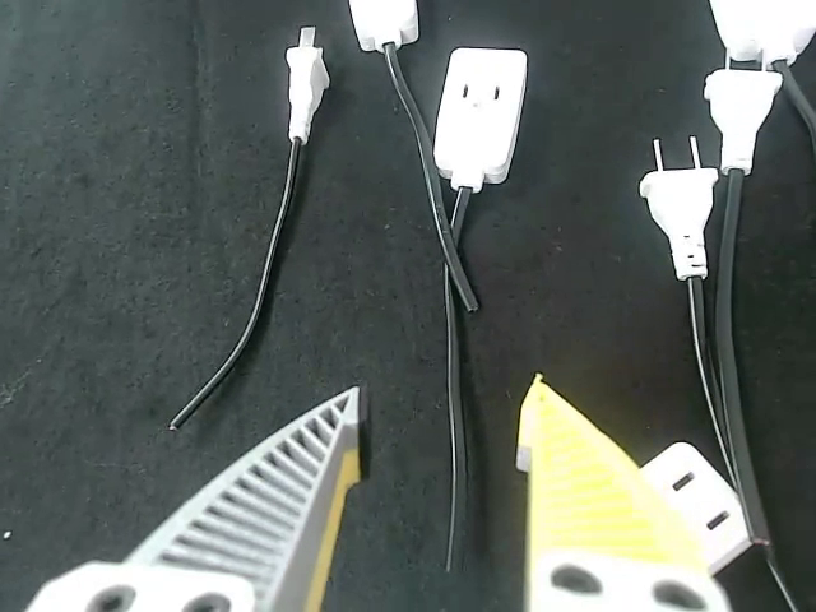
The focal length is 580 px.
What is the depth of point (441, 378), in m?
0.202
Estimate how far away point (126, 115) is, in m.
0.273
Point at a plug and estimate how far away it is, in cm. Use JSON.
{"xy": [486, 82], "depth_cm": 22.2}
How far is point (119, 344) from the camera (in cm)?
22.7
